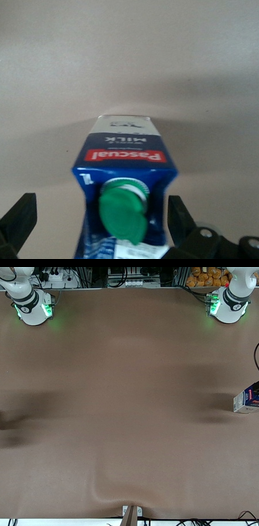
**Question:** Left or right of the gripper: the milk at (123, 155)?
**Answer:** The answer is right.

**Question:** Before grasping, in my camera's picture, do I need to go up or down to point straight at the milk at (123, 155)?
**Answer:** Up, in the camera frame.

